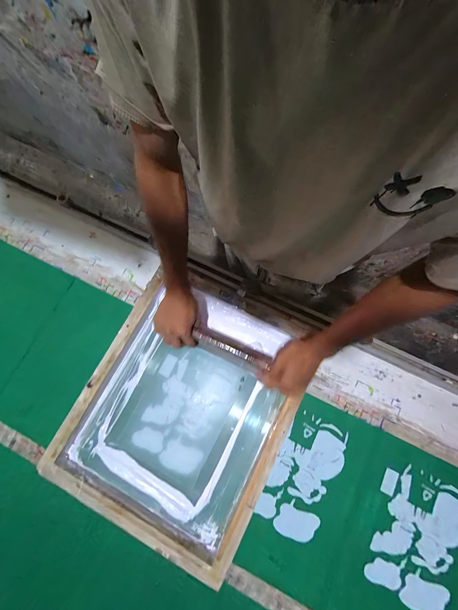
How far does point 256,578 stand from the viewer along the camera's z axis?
53.3 cm

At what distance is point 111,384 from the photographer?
61.8 cm

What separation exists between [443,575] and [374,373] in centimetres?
42.0

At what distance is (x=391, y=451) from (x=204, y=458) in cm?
43.5

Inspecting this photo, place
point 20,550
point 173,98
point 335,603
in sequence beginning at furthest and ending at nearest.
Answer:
point 20,550 > point 335,603 > point 173,98

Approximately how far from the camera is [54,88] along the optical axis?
973 millimetres

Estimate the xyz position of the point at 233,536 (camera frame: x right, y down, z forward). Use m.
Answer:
(0.008, 0.471, 0.501)

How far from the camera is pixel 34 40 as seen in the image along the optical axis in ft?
2.760

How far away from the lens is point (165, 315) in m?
0.508

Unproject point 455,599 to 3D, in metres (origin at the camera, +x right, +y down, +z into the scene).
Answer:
(0.466, 0.609, 0.508)

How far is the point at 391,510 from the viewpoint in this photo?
0.553 m

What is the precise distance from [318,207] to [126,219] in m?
1.465

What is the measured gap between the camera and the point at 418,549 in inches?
20.96

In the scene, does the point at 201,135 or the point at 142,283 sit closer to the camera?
the point at 201,135

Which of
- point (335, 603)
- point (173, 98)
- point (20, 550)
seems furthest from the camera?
point (20, 550)

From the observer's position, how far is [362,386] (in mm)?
609

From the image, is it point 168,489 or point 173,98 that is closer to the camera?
point 173,98

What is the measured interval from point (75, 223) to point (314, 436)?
87.1 centimetres

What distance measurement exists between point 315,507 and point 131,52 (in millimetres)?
809

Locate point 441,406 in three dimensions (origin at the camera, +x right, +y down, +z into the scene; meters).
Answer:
(0.506, 0.241, 0.587)

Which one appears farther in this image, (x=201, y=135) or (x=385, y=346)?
(x=385, y=346)

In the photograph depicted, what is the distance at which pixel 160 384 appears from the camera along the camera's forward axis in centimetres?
61.7

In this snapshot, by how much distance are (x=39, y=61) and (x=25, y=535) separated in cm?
169.4
